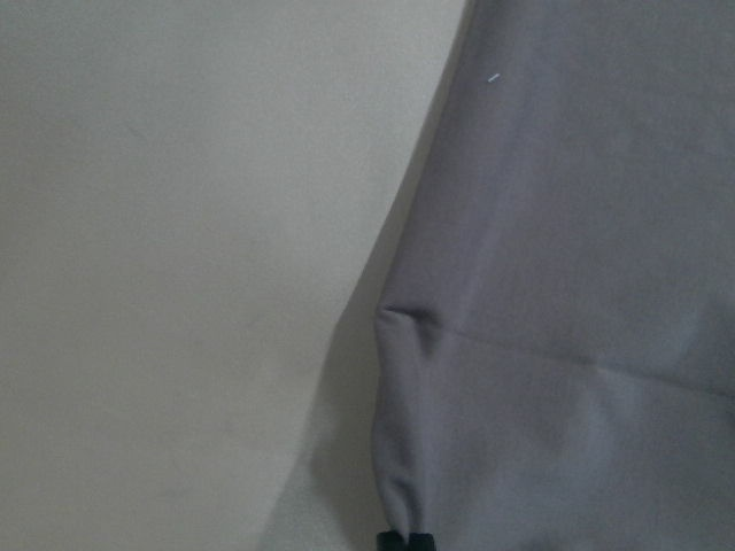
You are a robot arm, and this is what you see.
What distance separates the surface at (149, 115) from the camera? 7.6in
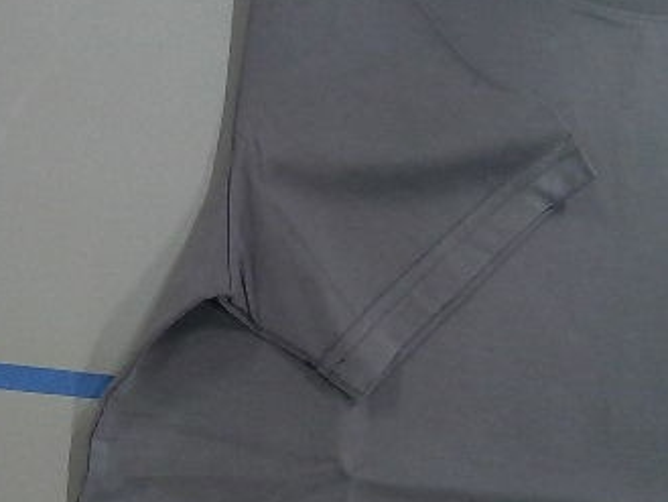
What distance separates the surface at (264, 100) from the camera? 17.0in
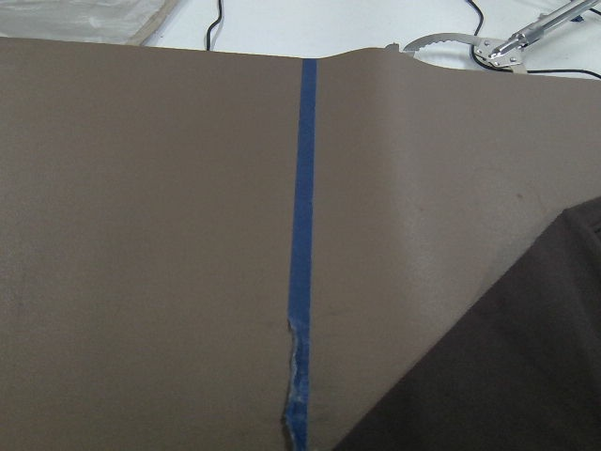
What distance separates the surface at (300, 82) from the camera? 11.6in
